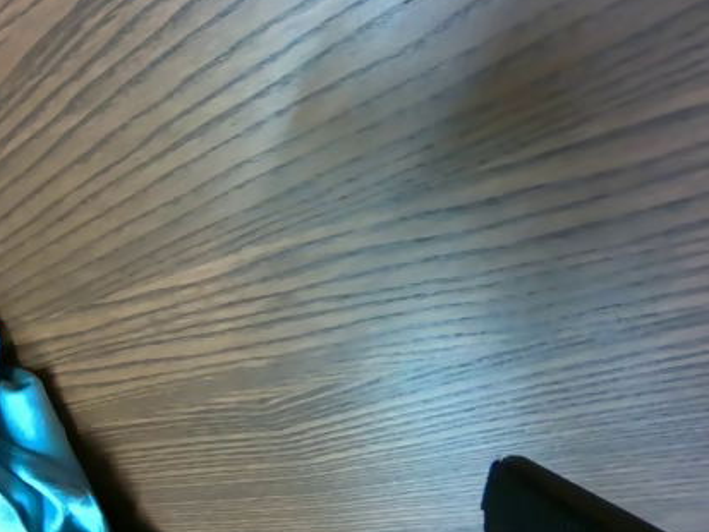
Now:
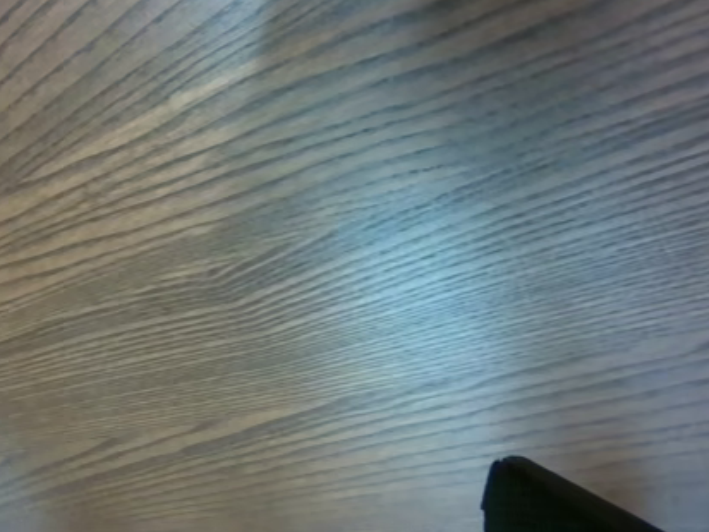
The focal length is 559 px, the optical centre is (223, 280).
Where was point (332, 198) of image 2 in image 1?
[381, 349]
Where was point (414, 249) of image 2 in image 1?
[455, 402]
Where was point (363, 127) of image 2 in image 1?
[414, 293]
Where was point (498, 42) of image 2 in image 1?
[539, 237]
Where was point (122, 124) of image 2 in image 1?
[196, 266]
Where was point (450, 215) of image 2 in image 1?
[491, 375]
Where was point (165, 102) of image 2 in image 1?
[237, 252]
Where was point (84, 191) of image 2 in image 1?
[151, 317]
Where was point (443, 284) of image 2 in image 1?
[481, 435]
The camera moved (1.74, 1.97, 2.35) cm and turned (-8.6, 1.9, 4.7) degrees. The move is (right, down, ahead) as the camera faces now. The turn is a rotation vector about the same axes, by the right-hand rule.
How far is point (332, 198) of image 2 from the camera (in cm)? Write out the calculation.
Same point in image 1: (381, 349)
Lens distortion: small
With the camera's turn undone = (381, 349) rotated by (8.6, -1.9, -4.7) degrees = (362, 252)
Parallax in y = 252 − 198 = 54 px
Pixels from centre = 252 − 280 = -28 px
Depth = (focal length × move down − pixels from centre × move ahead) ÷ parallax = (559 × 1.97 − (-28) × 2.35) ÷ 54 = (1101.23 − (-65.8)) ÷ 54 = 1167.03 ÷ 54 = 21.6 cm
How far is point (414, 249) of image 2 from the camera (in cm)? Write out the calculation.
Same point in image 1: (455, 402)
Lens distortion: small
With the camera's turn undone = (455, 402) rotated by (8.6, -1.9, -4.7) degrees = (435, 297)
Parallax in y = 297 − 249 = 48 px
Pixels from centre = 297 − 280 = 17 px
Depth = (focal length × move down − pixels from centre × move ahead) ÷ parallax = (559 × 1.97 − 17 × 2.35) ÷ 48 = (1101.23 − 39.95) ÷ 48 = 1061.28 ÷ 48 = 22.1 cm
